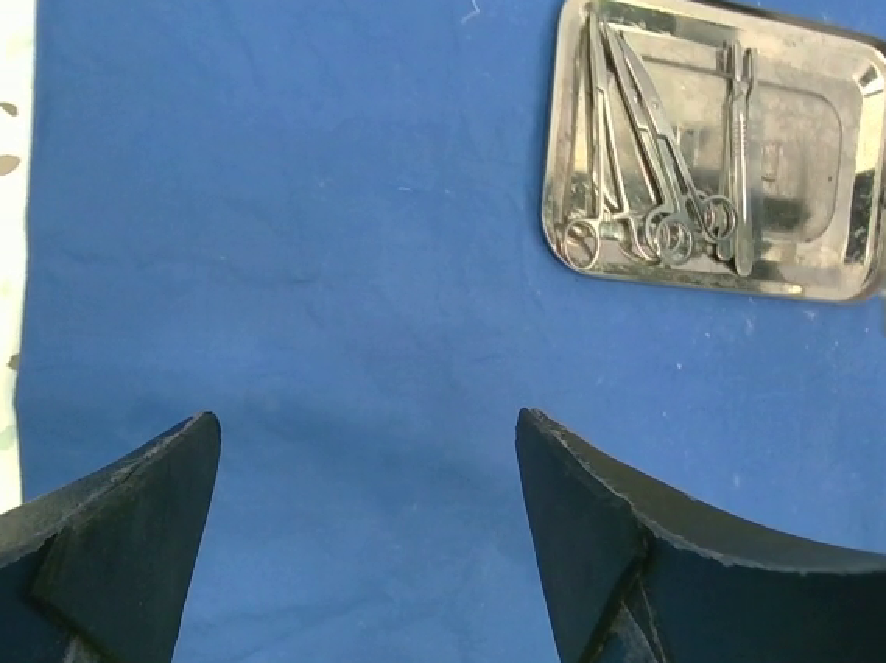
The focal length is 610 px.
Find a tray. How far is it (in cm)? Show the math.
Location: (559, 112)
Endpoints: (710, 288), (739, 5)
Apparent size = √((739 − 710)² + (288 − 5)²) = 284 px
Real size ≈ 16.8 cm
Distance from the camera = focal length × real size ÷ apparent size = 610 × 16.8 ÷ 284 = 36.1 cm
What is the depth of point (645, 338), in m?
0.35
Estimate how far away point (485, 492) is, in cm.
32.7
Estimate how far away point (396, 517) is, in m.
0.32
